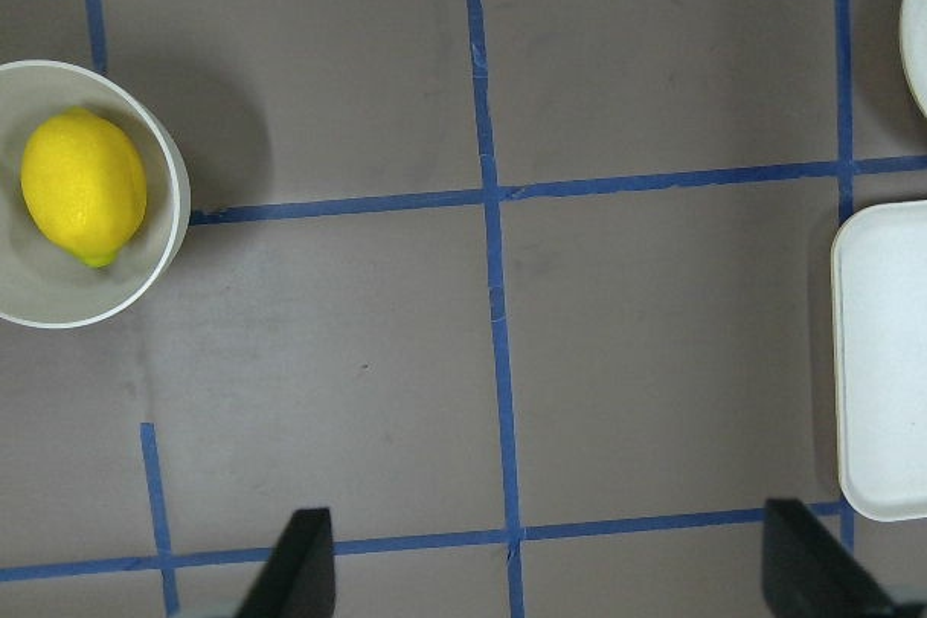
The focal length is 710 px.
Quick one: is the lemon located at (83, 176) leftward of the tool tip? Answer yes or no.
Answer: yes
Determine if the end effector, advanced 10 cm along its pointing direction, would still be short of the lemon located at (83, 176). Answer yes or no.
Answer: yes
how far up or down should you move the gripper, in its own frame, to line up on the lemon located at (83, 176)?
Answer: up by 8.0 cm
